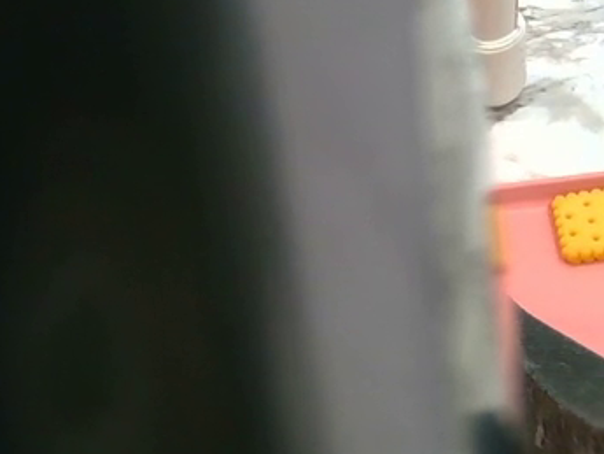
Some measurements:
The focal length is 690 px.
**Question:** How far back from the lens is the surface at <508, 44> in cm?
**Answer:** 30.4

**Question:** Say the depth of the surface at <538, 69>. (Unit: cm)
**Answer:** 35.2

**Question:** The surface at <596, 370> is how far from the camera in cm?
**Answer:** 9.4

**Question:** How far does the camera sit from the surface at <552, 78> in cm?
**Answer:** 34.7

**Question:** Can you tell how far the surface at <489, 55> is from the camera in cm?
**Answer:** 30.7

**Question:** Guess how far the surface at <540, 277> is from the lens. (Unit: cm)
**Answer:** 29.0

